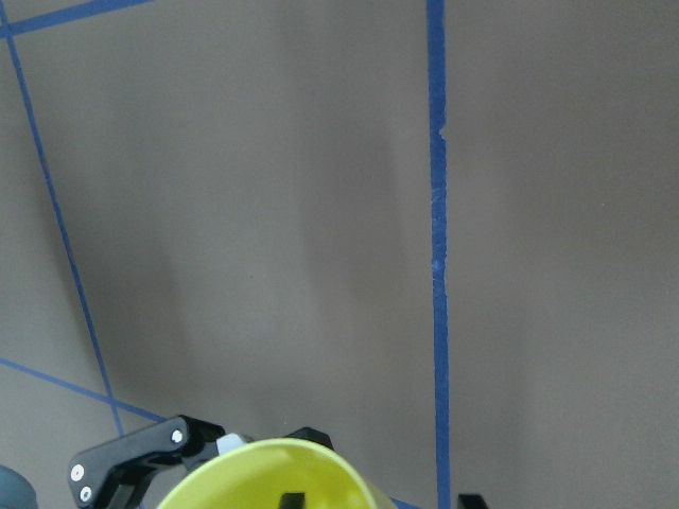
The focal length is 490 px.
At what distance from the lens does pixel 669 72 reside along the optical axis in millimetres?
219

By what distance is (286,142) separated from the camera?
0.329 meters

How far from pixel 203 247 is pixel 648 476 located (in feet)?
1.128

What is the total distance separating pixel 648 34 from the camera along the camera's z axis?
219 millimetres

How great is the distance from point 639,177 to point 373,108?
0.145 metres

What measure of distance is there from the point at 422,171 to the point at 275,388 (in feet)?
0.762

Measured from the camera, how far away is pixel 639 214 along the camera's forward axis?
0.244 meters

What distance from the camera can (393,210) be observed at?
1.012 ft

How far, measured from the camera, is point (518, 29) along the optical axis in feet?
0.795

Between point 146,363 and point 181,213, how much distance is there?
0.187 metres

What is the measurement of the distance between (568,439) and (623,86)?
0.208 metres

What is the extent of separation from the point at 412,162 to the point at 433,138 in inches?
0.77

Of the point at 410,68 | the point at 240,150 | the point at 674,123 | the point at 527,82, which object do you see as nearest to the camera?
the point at 674,123

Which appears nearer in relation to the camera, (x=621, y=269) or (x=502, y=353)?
(x=621, y=269)

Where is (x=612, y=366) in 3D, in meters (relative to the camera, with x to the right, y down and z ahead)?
(0.154, 0.064, 0.275)

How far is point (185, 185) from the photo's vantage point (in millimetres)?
389

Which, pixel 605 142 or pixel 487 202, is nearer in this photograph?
pixel 605 142

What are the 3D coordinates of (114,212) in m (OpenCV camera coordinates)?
(-0.204, -0.036, 0.443)

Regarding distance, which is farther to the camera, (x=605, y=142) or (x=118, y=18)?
(x=118, y=18)

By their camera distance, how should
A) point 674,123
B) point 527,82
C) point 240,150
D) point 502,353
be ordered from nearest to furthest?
point 674,123
point 527,82
point 502,353
point 240,150

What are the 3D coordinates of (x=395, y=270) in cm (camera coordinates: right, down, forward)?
(3.6, 1.2, 32.2)

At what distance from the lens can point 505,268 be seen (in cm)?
28.6

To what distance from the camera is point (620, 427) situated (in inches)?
11.20
